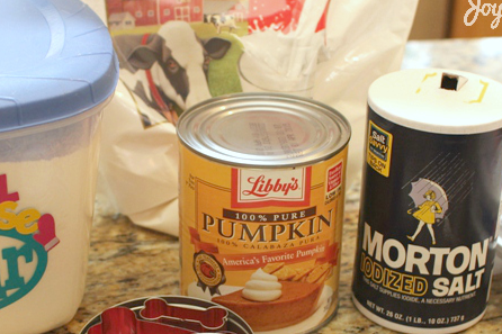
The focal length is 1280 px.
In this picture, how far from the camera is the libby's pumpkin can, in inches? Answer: 27.4 inches.
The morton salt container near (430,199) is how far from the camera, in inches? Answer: 27.6 inches.
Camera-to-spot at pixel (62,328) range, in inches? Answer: 30.2 inches.
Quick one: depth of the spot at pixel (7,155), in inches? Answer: 26.4 inches.
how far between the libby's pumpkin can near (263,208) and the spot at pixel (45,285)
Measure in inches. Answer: 5.3 inches.
